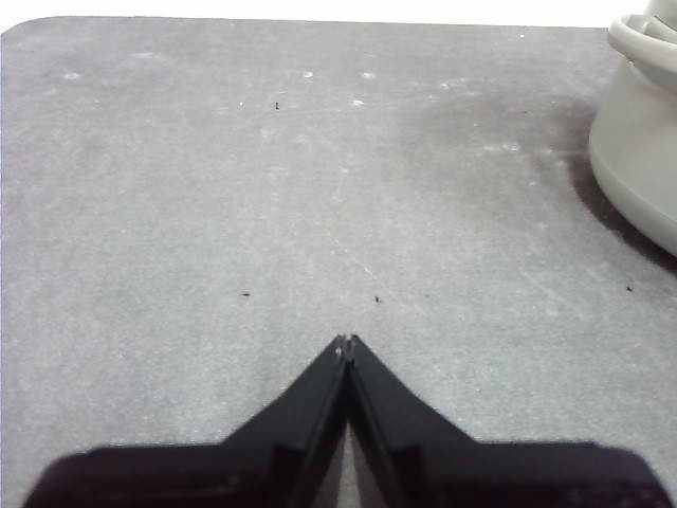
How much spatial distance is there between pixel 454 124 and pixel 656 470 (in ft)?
1.032

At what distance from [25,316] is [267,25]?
51.5 centimetres

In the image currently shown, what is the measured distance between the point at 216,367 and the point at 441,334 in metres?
0.113

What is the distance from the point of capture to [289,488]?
63 mm

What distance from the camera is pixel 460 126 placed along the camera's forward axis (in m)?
0.430

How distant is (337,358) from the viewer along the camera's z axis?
0.113m

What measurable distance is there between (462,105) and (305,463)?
1.470 feet

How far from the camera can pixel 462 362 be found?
235mm

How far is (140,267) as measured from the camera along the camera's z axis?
10.88 inches

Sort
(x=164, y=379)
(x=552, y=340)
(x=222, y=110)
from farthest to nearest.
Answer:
(x=222, y=110) > (x=552, y=340) > (x=164, y=379)

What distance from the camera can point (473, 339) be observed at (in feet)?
0.809

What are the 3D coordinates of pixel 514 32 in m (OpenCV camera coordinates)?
(0.228, -0.302, 0.655)

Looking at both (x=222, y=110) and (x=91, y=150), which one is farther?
(x=222, y=110)

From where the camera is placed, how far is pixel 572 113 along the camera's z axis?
459mm

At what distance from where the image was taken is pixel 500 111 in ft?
1.500

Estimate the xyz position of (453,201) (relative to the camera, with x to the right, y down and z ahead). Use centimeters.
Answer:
(7.6, -3.8, 34.0)

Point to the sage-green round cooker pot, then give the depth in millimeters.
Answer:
(640, 139), 281 millimeters

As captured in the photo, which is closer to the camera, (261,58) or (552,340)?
(552,340)
